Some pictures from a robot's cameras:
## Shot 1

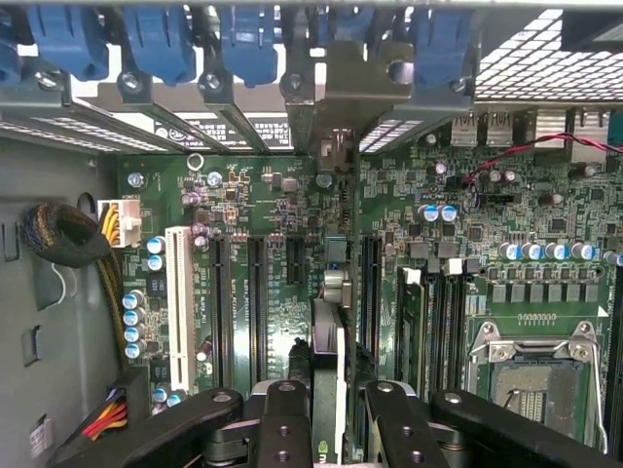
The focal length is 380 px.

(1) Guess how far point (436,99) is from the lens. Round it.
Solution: Approx. 4 in.
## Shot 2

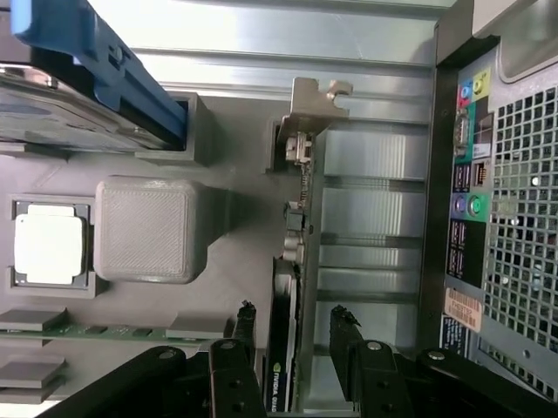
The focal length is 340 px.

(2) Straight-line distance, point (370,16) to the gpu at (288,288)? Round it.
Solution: Approx. 8 in.
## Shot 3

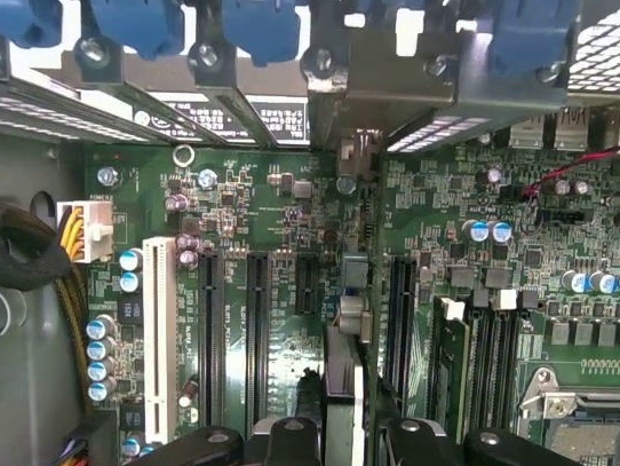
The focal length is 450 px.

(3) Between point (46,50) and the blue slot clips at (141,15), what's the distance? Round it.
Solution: Approx. 1 in.
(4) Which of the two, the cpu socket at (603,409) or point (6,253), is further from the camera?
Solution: The cpu socket at (603,409).
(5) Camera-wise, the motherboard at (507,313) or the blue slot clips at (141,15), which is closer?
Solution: The blue slot clips.
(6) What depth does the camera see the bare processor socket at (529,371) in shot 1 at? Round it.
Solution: Approx. 9 in.
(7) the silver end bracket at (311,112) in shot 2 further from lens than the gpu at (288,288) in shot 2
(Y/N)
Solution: N.
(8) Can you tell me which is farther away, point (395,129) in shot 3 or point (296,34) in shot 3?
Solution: Point (395,129) in shot 3.
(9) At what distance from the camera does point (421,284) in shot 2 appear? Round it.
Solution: Approx. 9 in.
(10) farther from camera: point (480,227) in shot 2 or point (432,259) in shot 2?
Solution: Point (432,259) in shot 2.
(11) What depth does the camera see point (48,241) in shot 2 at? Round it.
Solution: Approx. 8 in.
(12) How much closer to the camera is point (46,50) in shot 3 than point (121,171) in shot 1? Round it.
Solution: 5 in.
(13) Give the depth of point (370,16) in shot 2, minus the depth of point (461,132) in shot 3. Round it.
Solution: 5 in.
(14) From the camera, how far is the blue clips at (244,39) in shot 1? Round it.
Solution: Approx. 3 in.
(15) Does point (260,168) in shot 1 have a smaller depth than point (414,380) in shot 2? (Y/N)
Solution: N.
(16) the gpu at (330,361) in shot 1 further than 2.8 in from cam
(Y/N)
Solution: Y.
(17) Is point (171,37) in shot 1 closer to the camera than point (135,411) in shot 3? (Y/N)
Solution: Y.
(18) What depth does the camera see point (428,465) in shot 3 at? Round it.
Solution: Approx. 3 in.
